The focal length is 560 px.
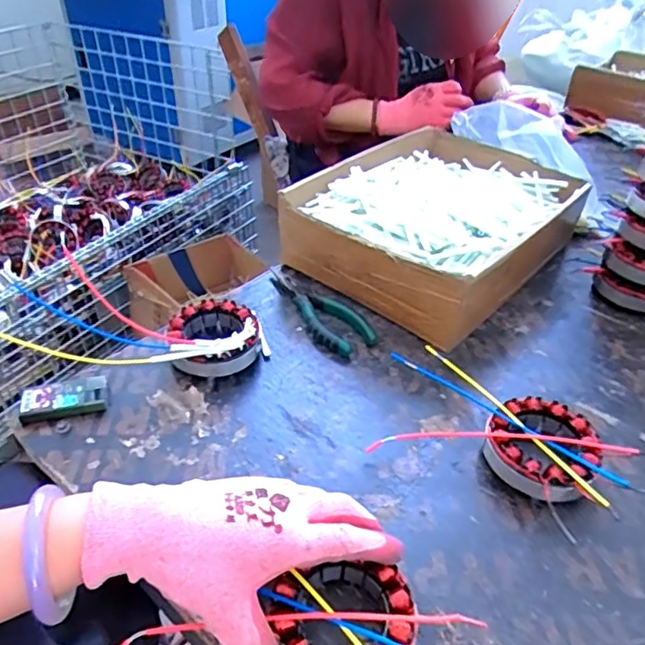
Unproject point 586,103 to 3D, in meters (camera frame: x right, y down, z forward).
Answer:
(0.526, -0.437, 1.116)

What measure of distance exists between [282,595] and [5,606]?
5.76 inches

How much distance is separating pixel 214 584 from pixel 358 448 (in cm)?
18.8

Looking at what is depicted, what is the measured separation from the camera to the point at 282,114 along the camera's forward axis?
1.087m

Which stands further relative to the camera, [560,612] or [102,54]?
[102,54]

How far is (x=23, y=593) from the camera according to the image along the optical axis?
11.15 inches

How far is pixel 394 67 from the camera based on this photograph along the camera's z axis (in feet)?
3.210

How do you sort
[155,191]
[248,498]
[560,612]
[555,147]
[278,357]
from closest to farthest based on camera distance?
[248,498], [560,612], [278,357], [555,147], [155,191]

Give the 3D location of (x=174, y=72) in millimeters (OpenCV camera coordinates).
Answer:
(-371, -628, 1406)

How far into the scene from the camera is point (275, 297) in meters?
0.609

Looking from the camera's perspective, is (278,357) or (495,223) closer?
(278,357)

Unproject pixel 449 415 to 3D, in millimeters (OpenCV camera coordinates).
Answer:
(112, 82, 493)

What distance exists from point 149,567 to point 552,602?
260 mm

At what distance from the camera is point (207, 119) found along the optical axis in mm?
1478

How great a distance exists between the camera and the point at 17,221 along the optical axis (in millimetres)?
1227

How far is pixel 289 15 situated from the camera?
36.26 inches

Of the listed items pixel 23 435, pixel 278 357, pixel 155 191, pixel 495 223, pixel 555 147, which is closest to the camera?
pixel 23 435

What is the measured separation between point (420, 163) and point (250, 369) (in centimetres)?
37.5

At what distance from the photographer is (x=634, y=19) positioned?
1.202m

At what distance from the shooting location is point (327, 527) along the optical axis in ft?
1.065

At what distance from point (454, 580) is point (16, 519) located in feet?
0.890

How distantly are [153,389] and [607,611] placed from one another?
38.3 cm

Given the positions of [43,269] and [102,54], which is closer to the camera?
[43,269]
